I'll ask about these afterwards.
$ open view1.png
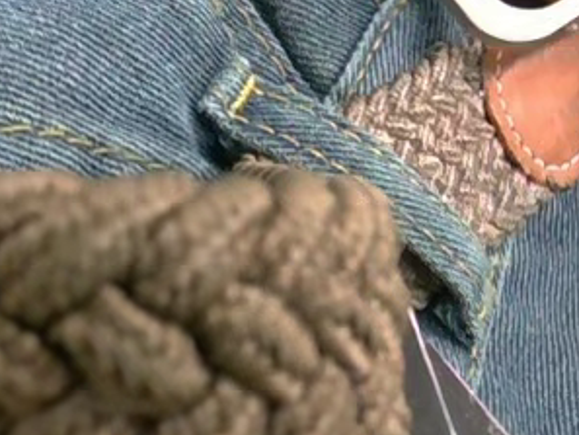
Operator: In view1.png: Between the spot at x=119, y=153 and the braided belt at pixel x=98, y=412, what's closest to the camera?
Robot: The braided belt at pixel x=98, y=412.
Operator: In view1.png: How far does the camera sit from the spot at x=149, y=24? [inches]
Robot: Approximately 4.2 in.
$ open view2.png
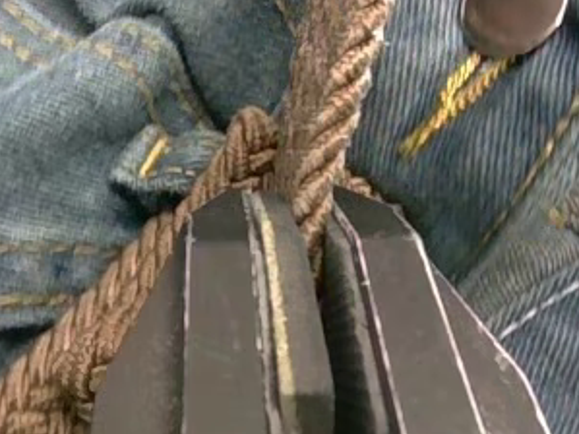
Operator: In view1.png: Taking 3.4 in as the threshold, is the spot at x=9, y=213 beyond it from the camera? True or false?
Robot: False.
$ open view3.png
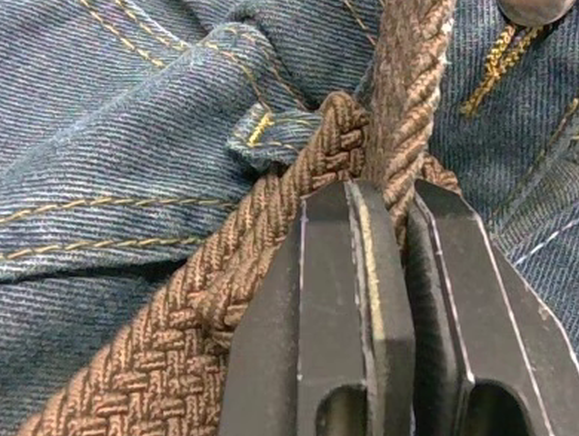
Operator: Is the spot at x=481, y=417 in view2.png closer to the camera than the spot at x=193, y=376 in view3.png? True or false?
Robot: True.
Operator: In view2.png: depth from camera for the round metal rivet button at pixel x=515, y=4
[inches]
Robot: Approximately 4.1 in.
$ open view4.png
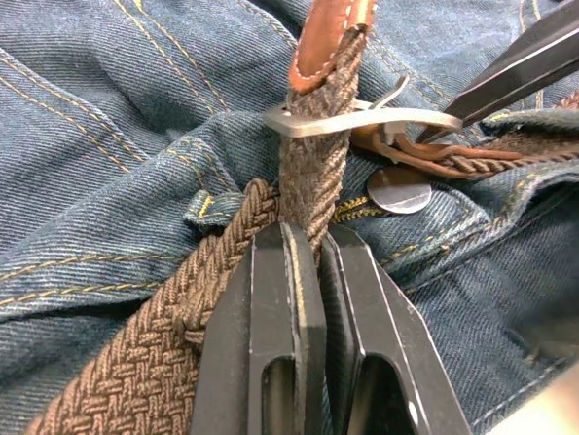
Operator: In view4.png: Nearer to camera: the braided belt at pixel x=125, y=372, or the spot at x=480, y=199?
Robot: The braided belt at pixel x=125, y=372.
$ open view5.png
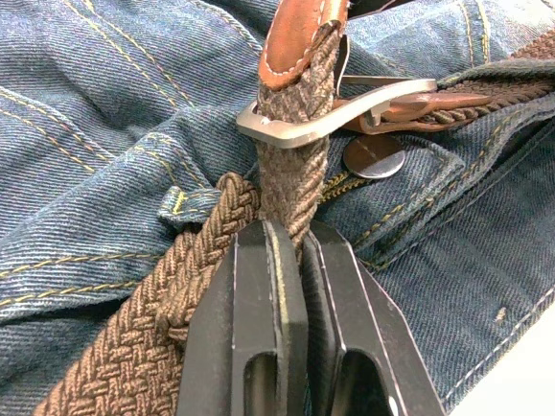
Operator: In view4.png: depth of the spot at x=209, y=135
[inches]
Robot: Approximately 4.4 in.
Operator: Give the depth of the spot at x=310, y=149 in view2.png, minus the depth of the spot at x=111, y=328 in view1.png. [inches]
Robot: 1.4 in.
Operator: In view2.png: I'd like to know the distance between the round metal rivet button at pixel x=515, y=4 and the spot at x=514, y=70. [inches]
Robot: Approximately 0.4 in.
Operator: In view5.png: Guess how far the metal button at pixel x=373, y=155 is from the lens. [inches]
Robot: Approximately 4.2 in.
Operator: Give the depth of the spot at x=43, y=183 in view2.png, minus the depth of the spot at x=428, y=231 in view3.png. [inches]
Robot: 1.5 in.
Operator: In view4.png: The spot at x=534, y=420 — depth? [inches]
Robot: Approximately 3.9 in.
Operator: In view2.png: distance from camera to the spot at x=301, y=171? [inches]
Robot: Approximately 3.2 in.
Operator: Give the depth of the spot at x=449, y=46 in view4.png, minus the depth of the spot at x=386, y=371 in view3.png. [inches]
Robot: 4.0 in.
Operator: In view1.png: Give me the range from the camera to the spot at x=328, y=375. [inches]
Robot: Approximately 2.0 in.
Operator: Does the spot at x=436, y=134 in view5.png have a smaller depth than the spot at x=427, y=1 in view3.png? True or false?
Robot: False.
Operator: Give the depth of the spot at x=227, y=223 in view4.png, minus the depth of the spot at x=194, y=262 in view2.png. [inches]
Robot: 1.2 in.
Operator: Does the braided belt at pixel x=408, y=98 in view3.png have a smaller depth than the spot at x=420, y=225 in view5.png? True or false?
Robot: True.
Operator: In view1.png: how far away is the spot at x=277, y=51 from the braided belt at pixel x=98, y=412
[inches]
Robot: Approximately 3.1 in.
